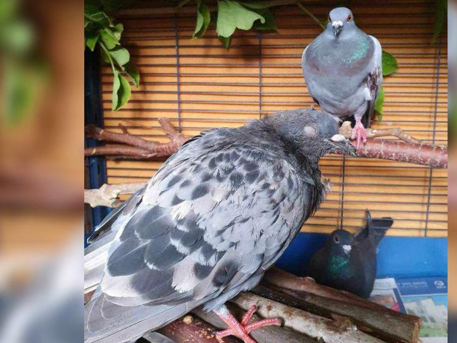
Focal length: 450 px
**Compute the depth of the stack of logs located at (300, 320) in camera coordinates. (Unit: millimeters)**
514 millimeters

